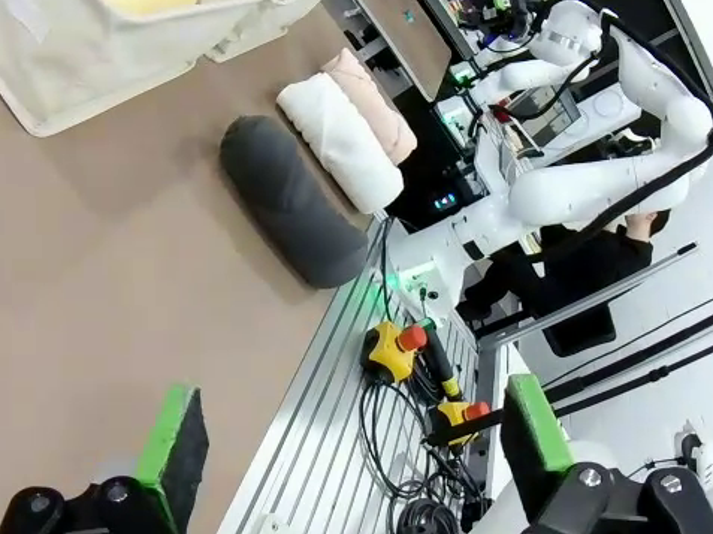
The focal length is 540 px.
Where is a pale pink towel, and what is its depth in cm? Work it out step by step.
Position in the image: (398, 138)
Endpoints: (337, 57), (409, 155)
Size in the image = sqrt((409 - 337)^2 + (155 - 57)^2) = 122 px
True size: about 21.2 cm
Distance from the camera = focal length * true size / size in the image = 540 * 21.2 / 122 = 93.8 cm
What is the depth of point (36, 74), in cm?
35.9
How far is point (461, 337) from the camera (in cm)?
128.0
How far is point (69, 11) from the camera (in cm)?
32.5
